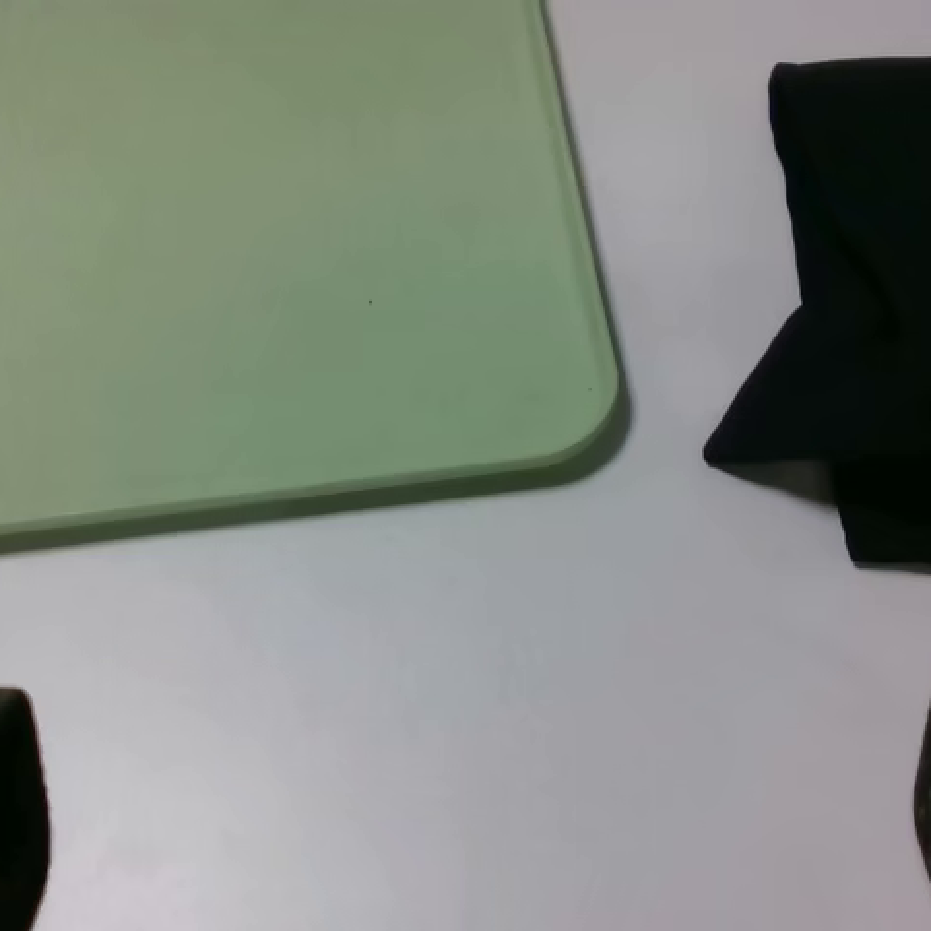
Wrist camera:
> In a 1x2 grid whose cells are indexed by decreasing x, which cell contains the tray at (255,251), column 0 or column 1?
column 1
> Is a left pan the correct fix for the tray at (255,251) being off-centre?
yes
